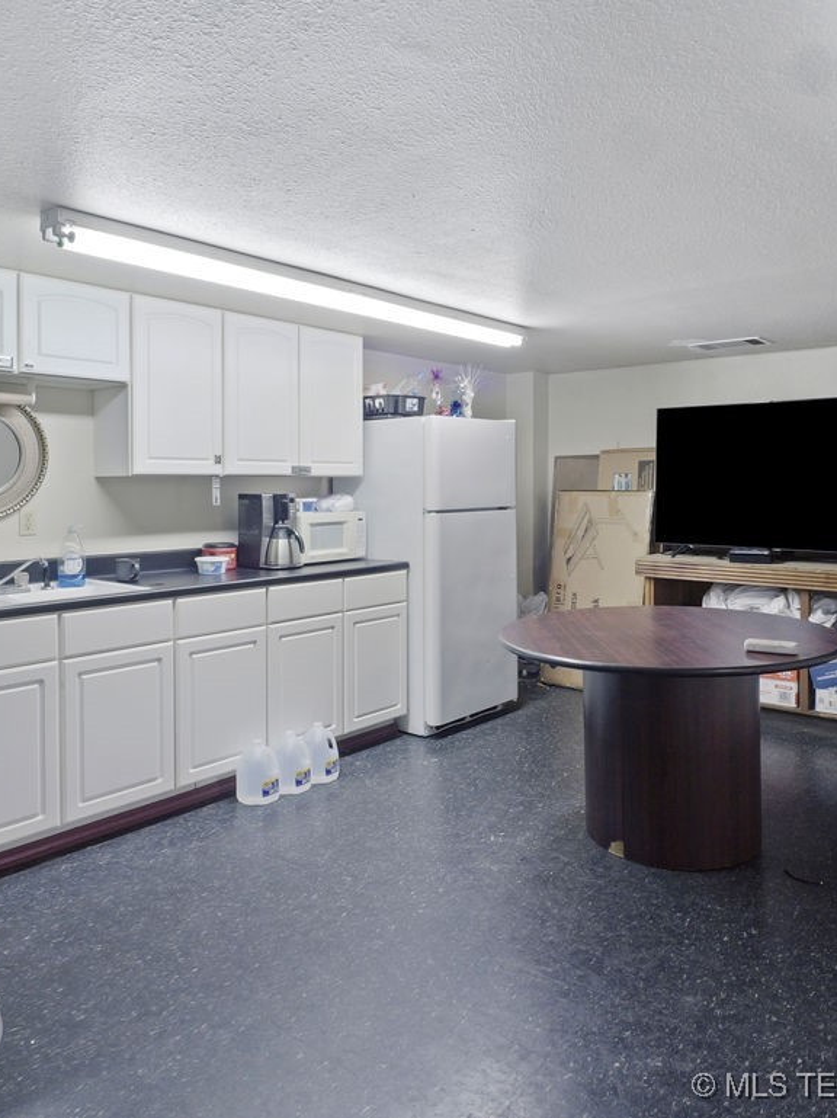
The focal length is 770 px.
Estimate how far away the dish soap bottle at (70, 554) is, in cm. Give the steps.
Endpoints: (71, 528), (71, 587)
True size ≈ 23.6 cm
Size in pixels = 587 - 528 = 59 px
Depth = focal length · true size / size in pixels = 770 · 23.6 / 59 = 308.0 cm
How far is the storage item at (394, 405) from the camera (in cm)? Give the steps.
Endpoints: (362, 407), (425, 404)
True size ≈ 35.9 cm
Size in pixels = √((425 - 362)² + (407 - 404)²) = 63 px
Depth = focal length · true size / size in pixels = 770 · 35.9 / 63 = 438.8 cm
